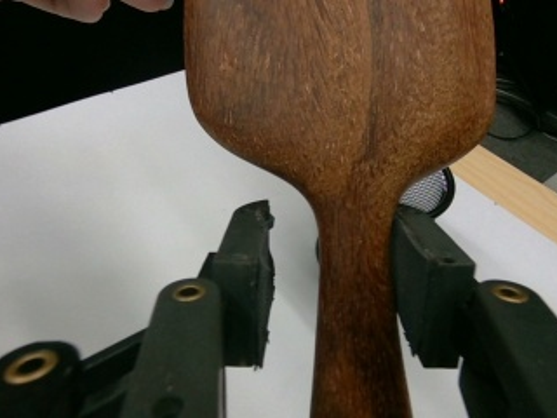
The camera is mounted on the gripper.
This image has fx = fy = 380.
(1) What's the distance to the handle at x=355, y=288 from the camera position? Round it.
Solution: 3 inches
(2) Between the handle at x=355, y=288 and the spot at pixel x=449, y=75, how far is it?
[A] 2 inches
[B] 1 inch
Solution: [A] 2 inches
(3) From where the camera stands, is the spot at pixel x=484, y=331 or the spot at pixel x=317, y=201 closer?
[A] the spot at pixel x=484, y=331
[B] the spot at pixel x=317, y=201
Solution: [A] the spot at pixel x=484, y=331
